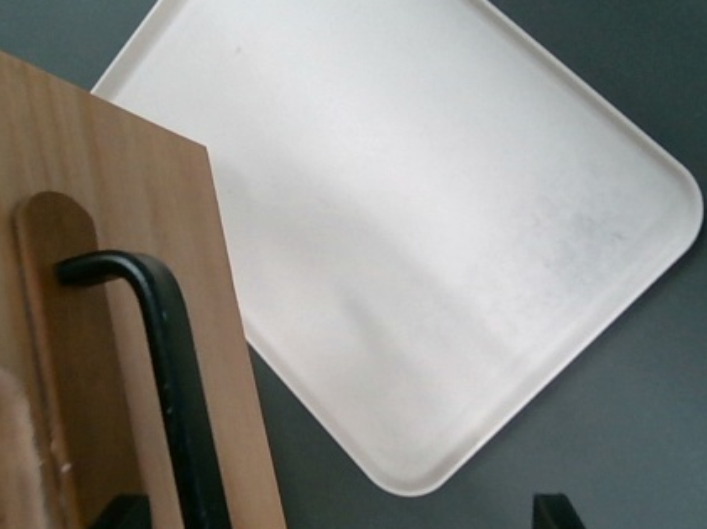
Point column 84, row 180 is 258 millimetres above the work surface.
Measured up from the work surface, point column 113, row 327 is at 265 millimetres.
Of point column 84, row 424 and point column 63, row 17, point column 63, row 17 is lower.
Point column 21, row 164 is 282 millimetres above the work surface.
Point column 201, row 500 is 288 millimetres above the work surface.
